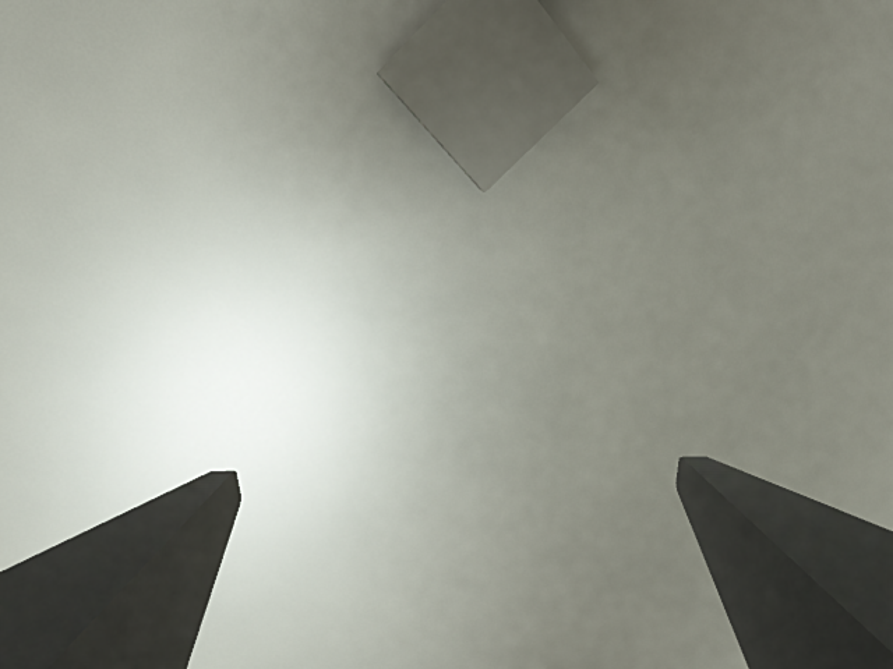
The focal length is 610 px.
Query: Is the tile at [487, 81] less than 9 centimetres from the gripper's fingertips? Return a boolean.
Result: false
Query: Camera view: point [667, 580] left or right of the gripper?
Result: right
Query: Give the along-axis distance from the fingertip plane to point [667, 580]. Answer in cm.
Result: 12.3
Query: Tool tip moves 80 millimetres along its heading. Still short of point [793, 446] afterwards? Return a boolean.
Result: true
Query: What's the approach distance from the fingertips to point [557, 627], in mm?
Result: 115
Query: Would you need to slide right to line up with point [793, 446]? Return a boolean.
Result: true
